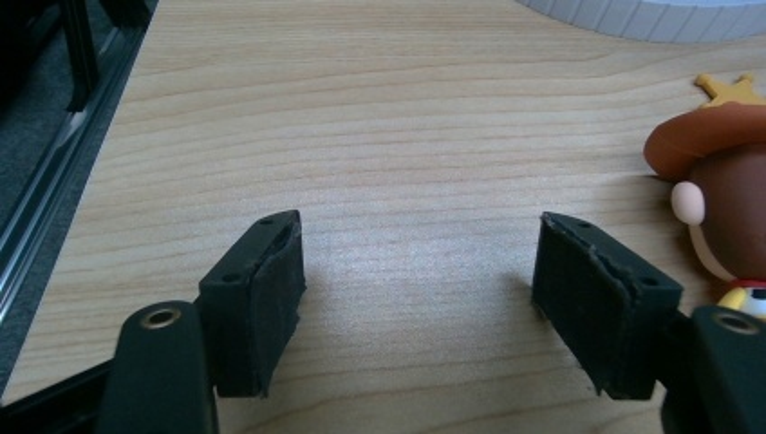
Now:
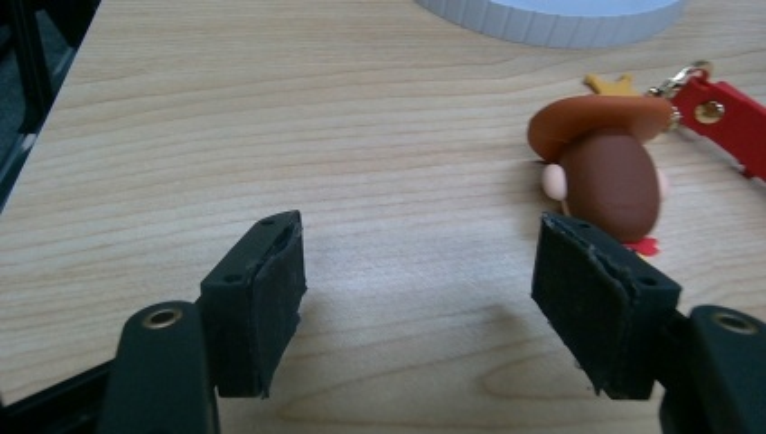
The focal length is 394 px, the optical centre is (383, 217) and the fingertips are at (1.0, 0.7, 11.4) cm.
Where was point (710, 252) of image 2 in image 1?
out of view
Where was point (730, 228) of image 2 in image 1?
out of view
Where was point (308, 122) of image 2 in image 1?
[386, 122]
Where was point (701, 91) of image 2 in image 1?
out of view
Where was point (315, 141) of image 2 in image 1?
[395, 145]
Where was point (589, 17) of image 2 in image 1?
[705, 6]
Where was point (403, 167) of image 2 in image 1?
[494, 177]
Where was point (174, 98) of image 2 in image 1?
[243, 92]
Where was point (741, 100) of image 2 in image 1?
out of view
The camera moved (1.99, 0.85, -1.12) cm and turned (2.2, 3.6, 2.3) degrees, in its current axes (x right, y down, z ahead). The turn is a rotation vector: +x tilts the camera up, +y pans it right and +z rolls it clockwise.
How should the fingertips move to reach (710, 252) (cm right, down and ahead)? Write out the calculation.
Match in image 1: out of view, so can't triangulate
Depth ≈ 12.5 cm
Right of the camera = (x - centre x) * depth / focal length = (710 - 383) * 12.5 / 394 = 10.4 cm
Down from the camera = (y - centre y) * depth / focal length = (252 - 217) * 12.5 / 394 = 1.1 cm
Offset = (right, down, depth) - fingertips = (10.4, 1.1, 12.5) - (1.0, 0.7, 11.4) = (9.4, 0.4, 1.1) cm
Would the fingertips close on that exact spot? no
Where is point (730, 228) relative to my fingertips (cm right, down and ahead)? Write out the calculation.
Match in image 1: out of view, so can't triangulate
Depth ≈ 13.0 cm
Right of the camera ≈ 11.6 cm
Down from the camera ≈ 0.4 cm
Offset = (right, down, depth) - fingertips = (11.6, 0.4, 13.0) - (1.0, 0.7, 11.4) = (10.6, -0.3, 1.6) cm
Would the fingertips close on that exact spot? no
